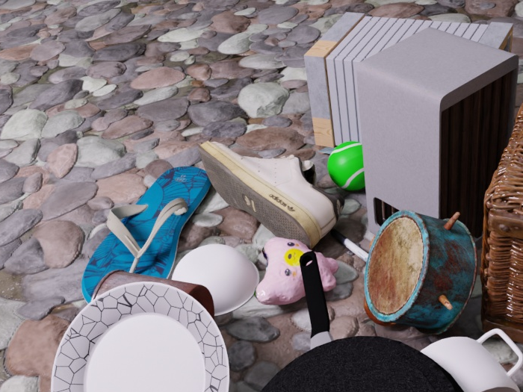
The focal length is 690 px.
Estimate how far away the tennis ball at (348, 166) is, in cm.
91.5
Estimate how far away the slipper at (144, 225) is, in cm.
88.9
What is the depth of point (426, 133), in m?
0.708
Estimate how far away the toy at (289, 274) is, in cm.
78.5
